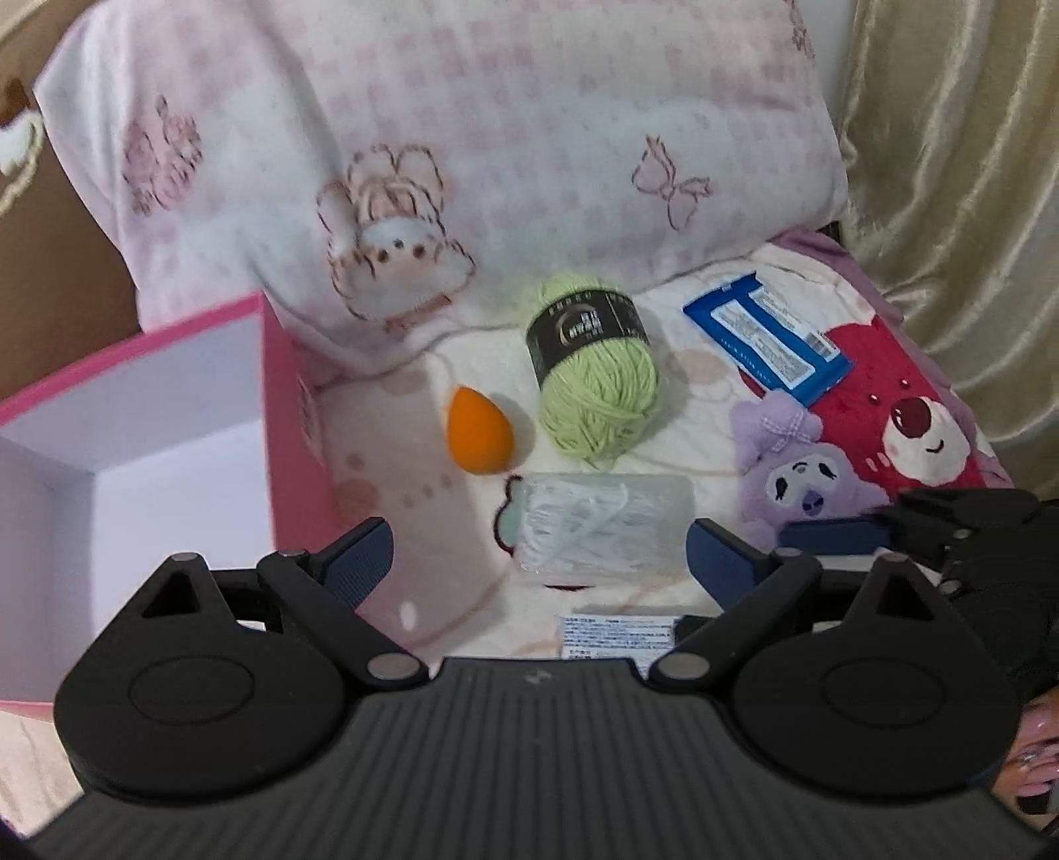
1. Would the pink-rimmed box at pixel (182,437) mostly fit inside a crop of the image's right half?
no
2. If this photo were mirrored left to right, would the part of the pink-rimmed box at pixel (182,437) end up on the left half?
no
